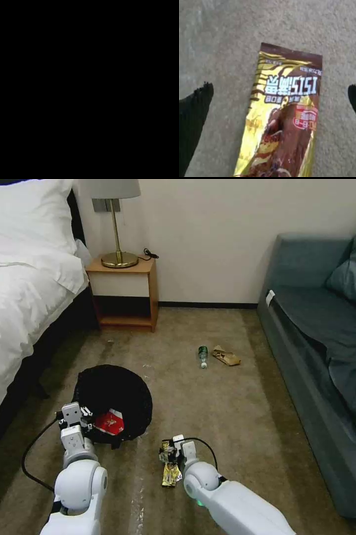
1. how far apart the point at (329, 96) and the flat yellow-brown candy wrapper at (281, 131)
Going straight from the point at (329, 96) to the flat yellow-brown candy wrapper at (281, 131) covers 6.7 centimeters.
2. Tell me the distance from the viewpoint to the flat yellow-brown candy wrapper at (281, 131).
The picture puts the flat yellow-brown candy wrapper at (281, 131) at a depth of 16.8 centimeters.
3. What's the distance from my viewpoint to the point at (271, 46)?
Seen from the camera, the point at (271, 46) lies at a depth of 21.0 centimeters.
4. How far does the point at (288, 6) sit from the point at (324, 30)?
The vector from the point at (324, 30) to the point at (288, 6) has a length of 5.6 centimeters.
